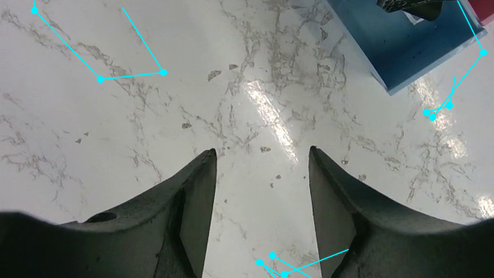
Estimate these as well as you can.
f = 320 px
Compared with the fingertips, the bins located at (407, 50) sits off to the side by 5 in right.
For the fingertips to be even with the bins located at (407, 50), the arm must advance 6 in.
